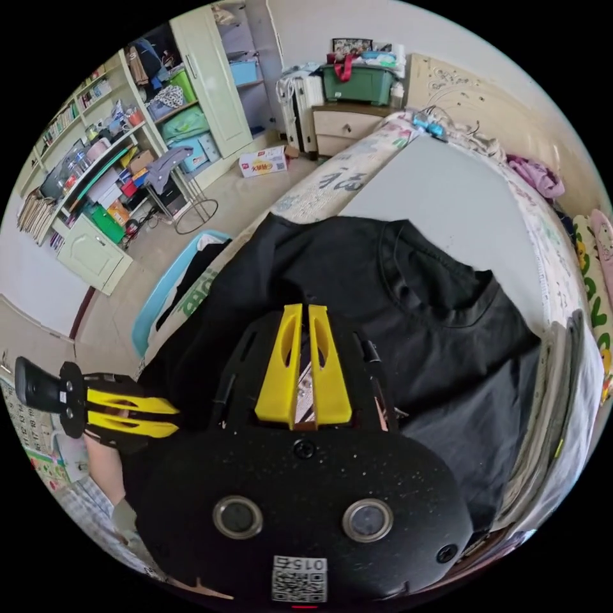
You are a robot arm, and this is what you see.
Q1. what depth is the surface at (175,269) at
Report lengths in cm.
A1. 59.1 centimetres

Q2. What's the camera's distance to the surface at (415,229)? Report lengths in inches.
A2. 9.4 inches

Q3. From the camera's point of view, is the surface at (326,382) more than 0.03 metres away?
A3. Yes

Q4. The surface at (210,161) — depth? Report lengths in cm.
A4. 132.2 centimetres

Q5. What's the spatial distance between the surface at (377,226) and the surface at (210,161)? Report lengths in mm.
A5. 2106 millimetres

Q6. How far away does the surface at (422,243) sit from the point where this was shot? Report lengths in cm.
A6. 23.2 centimetres

